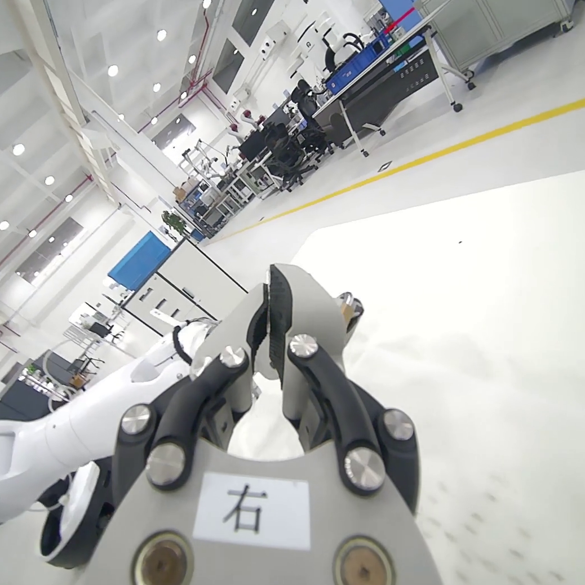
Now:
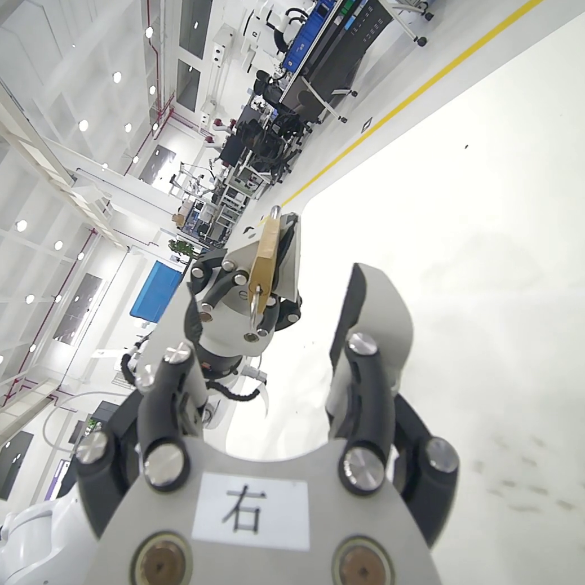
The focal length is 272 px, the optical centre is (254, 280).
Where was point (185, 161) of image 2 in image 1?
[203, 139]
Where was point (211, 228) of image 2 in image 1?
[209, 212]
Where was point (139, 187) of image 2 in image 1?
[149, 149]
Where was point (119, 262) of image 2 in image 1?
[106, 216]
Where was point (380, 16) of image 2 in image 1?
[428, 71]
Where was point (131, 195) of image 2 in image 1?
[138, 154]
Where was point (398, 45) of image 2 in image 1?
[435, 103]
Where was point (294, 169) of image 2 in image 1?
[306, 183]
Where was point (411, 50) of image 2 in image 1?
[446, 112]
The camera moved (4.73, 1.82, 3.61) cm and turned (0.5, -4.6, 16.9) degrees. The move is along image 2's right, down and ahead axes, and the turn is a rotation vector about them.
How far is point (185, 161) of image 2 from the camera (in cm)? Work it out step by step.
Match in image 1: (203, 139)
Lens distortion: small
With the camera's turn undone = (203, 139) rotated by (-0.5, 4.6, -16.9) degrees = (188, 162)
Disparity in x = 188 - 185 = 3 px, too small to triangulate
Depth ≈ 616.7 cm
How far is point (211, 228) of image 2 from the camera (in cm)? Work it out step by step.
Match in image 1: (209, 212)
Lens distortion: small
With the camera's turn undone = (209, 212) rotated by (-0.5, 4.6, -16.9) degrees = (214, 228)
Disparity in x = 214 - 211 = 3 px, too small to triangulate
Depth ≈ 579.2 cm
